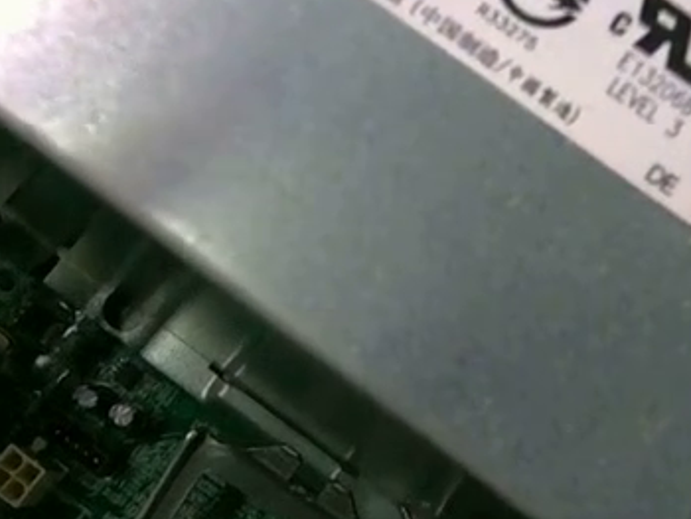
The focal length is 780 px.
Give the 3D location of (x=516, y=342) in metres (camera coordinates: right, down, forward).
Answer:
(0.010, 0.005, 0.043)

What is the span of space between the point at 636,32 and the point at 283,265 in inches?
1.04

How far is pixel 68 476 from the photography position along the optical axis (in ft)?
0.58

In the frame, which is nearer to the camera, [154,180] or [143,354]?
[154,180]

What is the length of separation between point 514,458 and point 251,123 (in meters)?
0.02

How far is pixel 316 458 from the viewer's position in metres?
0.18

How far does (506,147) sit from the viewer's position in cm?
4.6

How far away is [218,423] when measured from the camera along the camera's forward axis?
7.15 inches

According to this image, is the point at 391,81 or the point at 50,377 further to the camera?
the point at 50,377

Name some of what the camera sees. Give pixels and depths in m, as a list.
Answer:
- power-supply box (425, 235): 0.045 m

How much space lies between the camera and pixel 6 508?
6.82 inches

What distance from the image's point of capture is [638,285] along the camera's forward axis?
0.04 m

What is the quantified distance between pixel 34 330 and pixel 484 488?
163 millimetres

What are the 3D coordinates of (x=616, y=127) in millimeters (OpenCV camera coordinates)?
(16, -8, 47)

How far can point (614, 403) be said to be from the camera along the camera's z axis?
0.04m

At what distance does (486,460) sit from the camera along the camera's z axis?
0.04 meters

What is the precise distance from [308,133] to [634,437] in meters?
0.03
